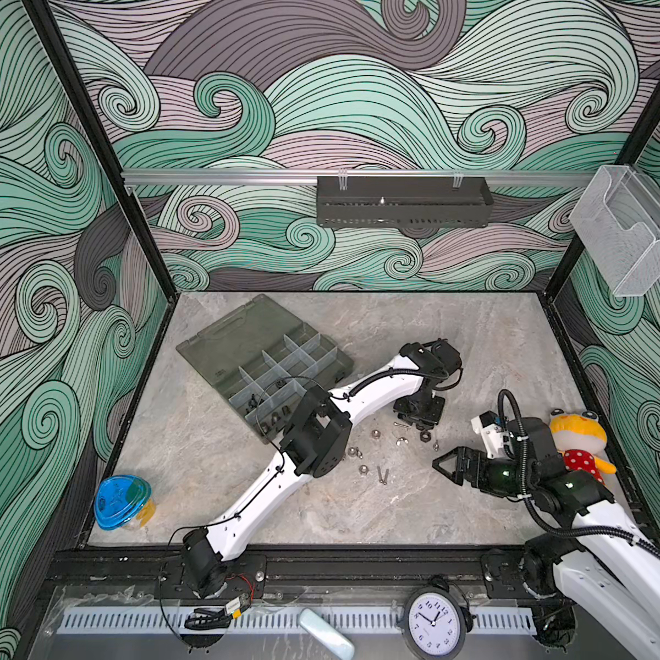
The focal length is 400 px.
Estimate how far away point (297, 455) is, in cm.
65.2
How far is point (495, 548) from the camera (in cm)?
76.2
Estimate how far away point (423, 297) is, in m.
1.24
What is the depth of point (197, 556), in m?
0.65
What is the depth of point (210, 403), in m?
0.99
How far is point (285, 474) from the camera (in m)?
0.64
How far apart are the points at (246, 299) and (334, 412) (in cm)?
68.7
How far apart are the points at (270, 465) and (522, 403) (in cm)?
66.3
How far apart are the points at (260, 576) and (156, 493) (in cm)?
29.4
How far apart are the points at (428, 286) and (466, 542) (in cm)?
72.6
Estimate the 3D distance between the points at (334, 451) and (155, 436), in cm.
53.8
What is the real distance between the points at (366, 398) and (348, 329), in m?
0.51
